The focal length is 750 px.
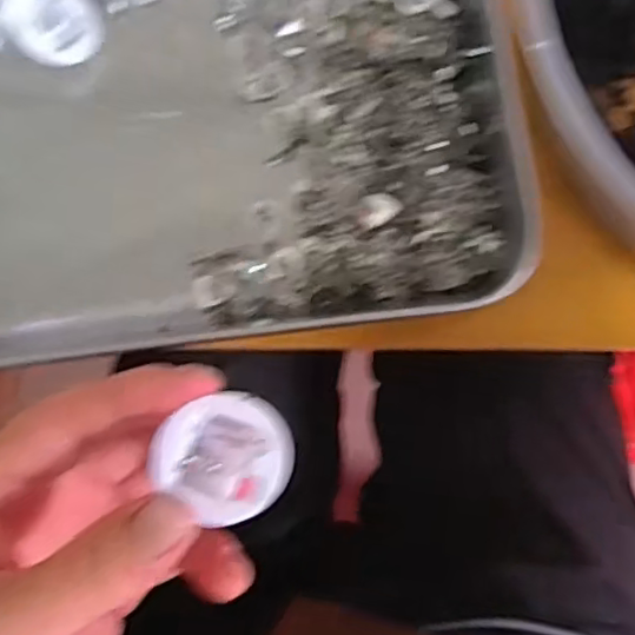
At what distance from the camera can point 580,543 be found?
37.6 centimetres

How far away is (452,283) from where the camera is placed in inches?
10.45

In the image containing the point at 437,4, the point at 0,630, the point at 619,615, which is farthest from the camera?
the point at 619,615

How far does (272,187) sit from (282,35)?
65 millimetres

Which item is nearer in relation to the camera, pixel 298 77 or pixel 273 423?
pixel 273 423

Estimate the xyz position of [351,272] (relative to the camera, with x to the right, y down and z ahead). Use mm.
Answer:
(14, -17, 278)

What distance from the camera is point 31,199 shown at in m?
0.302

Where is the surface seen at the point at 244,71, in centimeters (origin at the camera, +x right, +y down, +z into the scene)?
(-2.8, -9.9, 29.8)

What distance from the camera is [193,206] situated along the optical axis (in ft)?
0.952

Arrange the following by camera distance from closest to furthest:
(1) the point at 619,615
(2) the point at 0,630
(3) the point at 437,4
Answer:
1. (2) the point at 0,630
2. (3) the point at 437,4
3. (1) the point at 619,615

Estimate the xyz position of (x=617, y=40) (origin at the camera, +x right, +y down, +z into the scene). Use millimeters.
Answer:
(120, -110, 285)

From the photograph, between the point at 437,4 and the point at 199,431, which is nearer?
the point at 199,431

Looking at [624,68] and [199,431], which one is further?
[624,68]

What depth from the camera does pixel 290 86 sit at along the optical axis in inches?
11.69

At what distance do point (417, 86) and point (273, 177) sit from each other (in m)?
0.066

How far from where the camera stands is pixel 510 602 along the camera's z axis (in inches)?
14.02

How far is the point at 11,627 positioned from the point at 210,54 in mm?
214

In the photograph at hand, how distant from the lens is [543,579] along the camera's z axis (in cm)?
36.5

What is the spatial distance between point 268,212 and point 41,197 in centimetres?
9.2

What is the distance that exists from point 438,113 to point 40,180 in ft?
0.522

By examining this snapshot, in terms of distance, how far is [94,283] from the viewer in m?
0.295

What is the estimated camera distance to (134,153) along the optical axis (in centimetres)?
29.5

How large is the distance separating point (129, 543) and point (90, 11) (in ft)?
0.689
